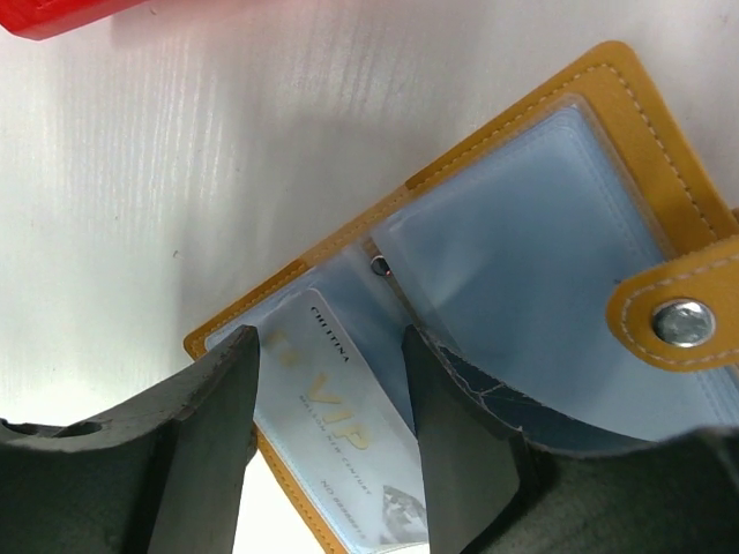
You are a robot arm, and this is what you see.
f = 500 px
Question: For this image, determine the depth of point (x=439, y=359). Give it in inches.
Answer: 4 in

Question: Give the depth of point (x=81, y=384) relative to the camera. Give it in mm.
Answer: 198 mm

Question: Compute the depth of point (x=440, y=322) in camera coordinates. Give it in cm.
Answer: 15 cm

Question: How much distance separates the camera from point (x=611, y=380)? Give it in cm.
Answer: 14 cm

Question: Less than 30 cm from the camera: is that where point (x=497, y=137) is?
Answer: Yes

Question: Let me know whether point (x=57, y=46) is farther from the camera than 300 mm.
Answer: No

